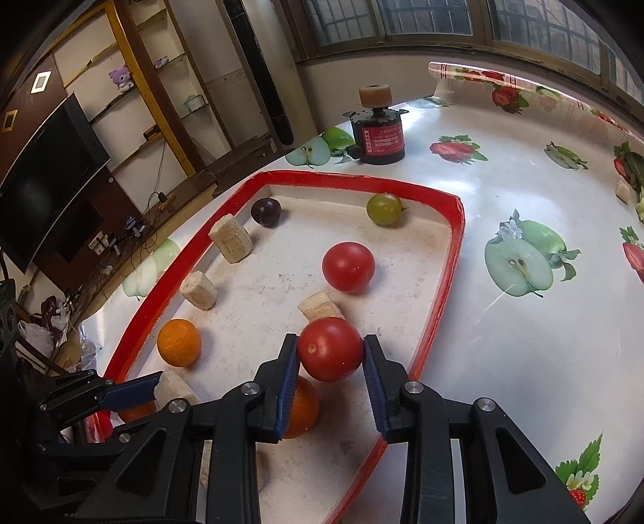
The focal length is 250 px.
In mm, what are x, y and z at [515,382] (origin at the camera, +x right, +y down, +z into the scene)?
(106, 59, 101)

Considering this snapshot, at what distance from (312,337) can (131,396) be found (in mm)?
133

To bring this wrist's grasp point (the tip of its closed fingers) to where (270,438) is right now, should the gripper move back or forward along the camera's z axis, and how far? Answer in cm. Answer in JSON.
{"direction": "back", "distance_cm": 6.4}

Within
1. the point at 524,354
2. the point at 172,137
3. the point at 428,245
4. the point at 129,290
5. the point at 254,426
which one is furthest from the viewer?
the point at 172,137

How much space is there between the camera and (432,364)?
125 millimetres

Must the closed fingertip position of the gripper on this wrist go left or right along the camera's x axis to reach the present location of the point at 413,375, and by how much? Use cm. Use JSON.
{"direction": "right", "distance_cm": 3.8}

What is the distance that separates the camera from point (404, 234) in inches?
7.15

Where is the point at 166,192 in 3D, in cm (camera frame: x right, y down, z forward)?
(-130.3, -68.6, 160.5)

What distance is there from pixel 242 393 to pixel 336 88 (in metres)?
1.951

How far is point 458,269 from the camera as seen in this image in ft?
0.512

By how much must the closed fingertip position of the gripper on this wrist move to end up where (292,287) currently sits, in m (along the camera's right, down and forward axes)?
(-0.027, -0.029, 0.048)

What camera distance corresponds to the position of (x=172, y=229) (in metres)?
1.406

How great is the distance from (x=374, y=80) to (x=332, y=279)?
5.308ft

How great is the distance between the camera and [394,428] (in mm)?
65

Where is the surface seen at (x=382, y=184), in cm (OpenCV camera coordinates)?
(4.3, -7.5, 18.5)

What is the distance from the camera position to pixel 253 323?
0.167m

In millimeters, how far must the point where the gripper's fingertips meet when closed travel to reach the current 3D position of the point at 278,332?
45

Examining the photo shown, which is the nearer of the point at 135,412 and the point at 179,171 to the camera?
the point at 135,412

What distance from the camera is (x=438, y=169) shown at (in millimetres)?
231

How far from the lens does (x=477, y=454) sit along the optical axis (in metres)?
0.050

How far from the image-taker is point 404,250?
17.3 cm

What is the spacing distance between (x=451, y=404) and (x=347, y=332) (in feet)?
0.180

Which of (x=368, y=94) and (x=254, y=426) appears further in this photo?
(x=368, y=94)

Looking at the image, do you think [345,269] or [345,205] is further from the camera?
[345,205]

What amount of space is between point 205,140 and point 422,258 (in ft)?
6.685

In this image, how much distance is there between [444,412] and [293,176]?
226 millimetres

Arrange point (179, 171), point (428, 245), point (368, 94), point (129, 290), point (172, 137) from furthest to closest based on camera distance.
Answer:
point (179, 171), point (172, 137), point (129, 290), point (368, 94), point (428, 245)
